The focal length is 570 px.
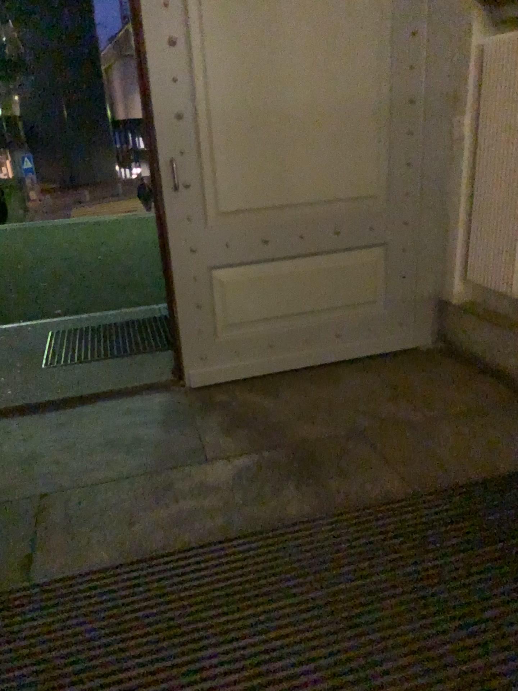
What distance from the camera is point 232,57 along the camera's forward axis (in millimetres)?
2607

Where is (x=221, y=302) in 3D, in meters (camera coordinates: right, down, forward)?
(-0.19, -0.19, 3.00)

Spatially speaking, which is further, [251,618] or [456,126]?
[456,126]

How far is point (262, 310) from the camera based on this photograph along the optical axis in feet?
10.1

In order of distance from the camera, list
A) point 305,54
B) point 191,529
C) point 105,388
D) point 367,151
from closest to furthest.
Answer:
point 191,529, point 305,54, point 367,151, point 105,388

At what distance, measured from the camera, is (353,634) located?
159 cm

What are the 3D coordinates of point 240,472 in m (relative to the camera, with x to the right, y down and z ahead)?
(-0.07, 0.55, 2.33)

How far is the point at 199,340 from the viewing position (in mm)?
3023

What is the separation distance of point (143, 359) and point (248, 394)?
2.71ft

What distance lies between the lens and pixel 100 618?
1681mm

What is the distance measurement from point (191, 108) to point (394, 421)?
1727mm

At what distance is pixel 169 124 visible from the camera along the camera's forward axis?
2.64 meters

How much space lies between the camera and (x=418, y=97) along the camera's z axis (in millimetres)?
2879

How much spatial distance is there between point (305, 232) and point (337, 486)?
1.37 m

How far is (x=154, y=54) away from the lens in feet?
8.37

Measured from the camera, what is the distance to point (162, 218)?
9.11ft

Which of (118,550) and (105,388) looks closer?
(118,550)

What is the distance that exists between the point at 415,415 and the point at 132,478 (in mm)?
1319

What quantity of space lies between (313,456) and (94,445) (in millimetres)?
992

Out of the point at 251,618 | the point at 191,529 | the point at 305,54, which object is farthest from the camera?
the point at 305,54

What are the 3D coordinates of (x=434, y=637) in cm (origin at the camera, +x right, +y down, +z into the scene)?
(49, 83, 157)

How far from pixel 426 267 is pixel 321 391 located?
0.96 m
